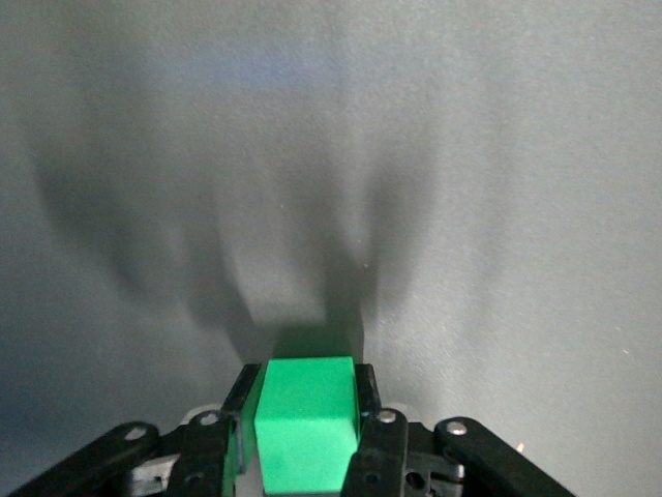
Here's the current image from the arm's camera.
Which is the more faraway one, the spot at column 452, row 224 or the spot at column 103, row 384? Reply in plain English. As for the spot at column 452, row 224 and the spot at column 103, row 384, the farther away is the spot at column 103, row 384.
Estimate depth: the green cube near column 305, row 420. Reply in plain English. From the look of it, the green cube near column 305, row 420 is 12.9 centimeters from the camera.
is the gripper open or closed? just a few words closed around a block
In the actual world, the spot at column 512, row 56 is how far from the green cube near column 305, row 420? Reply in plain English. Straight-line distance, the spot at column 512, row 56 to the green cube near column 305, row 420: 13.7 centimeters.
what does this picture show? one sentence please a black robot gripper has a bright green block between its fingers, in front of a plain grey surface with soft shadows on it.
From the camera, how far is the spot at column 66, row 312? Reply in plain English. The distance between the lens and the spot at column 66, row 312 is 16.6 centimeters.
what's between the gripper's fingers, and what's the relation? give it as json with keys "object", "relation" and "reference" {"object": "green block", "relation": "between", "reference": "gripper fingers"}
